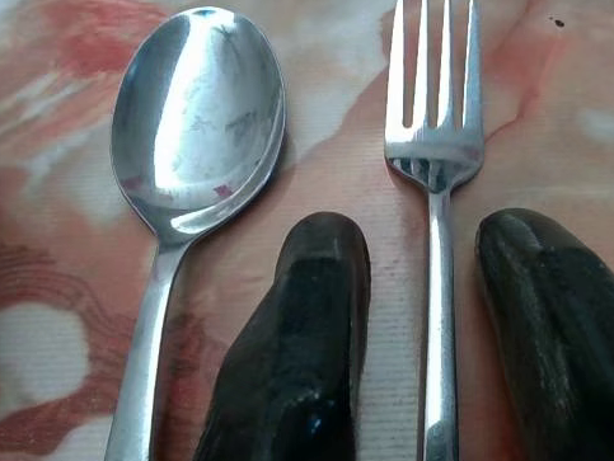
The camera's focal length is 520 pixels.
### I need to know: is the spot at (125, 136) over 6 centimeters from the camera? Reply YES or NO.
YES

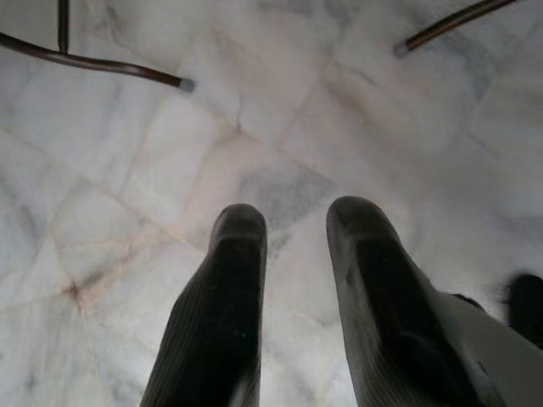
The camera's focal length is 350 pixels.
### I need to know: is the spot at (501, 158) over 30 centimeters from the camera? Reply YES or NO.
YES

